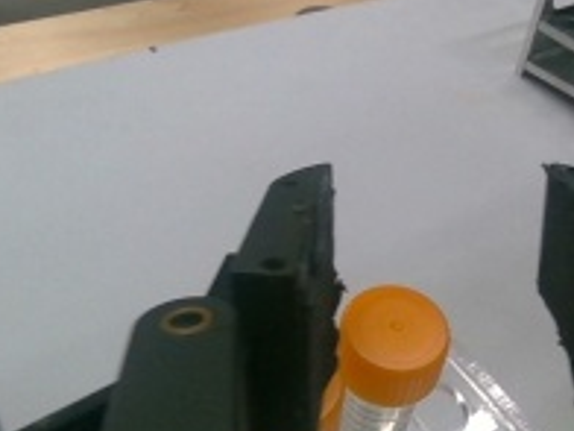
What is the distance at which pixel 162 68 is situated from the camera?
398mm

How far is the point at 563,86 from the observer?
39.0 cm

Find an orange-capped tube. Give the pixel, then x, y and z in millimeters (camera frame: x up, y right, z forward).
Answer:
(385,370), at (-27, 18, 111)

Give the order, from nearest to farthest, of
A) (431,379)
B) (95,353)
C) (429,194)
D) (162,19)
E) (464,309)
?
(431,379)
(95,353)
(464,309)
(429,194)
(162,19)

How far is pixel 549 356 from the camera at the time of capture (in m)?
0.257

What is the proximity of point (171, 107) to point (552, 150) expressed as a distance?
223 mm

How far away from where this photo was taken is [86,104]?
36.8 cm

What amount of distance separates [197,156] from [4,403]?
5.92 inches

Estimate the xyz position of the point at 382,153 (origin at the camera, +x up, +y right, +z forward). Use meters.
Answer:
(0.034, 0.054, 0.351)

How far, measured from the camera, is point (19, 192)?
1.036 feet

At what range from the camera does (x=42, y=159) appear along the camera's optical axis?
0.332 metres

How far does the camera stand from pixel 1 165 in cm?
32.8

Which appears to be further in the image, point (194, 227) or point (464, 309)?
point (194, 227)

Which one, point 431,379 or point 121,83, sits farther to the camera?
point 121,83

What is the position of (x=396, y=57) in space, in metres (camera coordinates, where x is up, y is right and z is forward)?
(0.108, 0.076, 0.428)

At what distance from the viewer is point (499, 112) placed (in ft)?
1.266

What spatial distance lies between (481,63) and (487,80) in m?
0.023

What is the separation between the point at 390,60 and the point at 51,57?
0.735 feet
